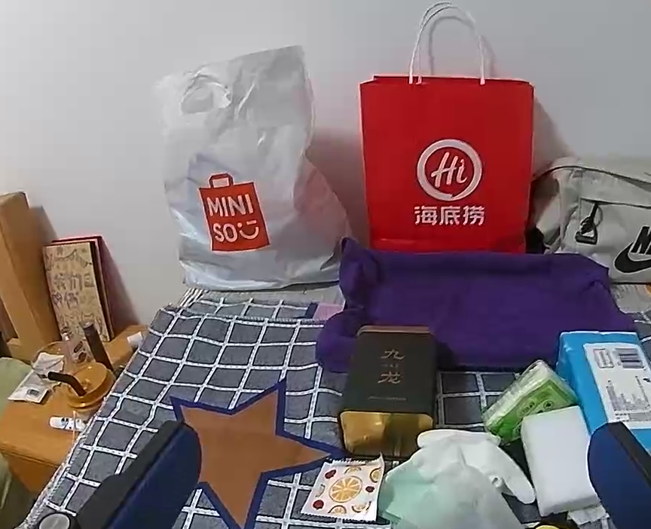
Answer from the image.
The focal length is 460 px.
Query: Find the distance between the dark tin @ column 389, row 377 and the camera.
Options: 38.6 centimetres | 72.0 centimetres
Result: 38.6 centimetres
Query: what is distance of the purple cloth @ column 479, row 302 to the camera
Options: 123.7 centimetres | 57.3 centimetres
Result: 57.3 centimetres
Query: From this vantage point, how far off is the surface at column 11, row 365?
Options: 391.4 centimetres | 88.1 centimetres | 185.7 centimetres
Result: 88.1 centimetres
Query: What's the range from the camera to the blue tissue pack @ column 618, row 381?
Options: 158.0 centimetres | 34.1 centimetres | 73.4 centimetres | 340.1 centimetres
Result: 34.1 centimetres
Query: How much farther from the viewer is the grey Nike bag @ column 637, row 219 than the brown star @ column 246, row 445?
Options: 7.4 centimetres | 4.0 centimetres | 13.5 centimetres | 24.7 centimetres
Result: 13.5 centimetres
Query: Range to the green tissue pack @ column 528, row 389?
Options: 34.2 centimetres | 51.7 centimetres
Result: 34.2 centimetres
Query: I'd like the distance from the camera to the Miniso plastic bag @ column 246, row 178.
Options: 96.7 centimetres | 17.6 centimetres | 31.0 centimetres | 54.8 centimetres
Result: 54.8 centimetres
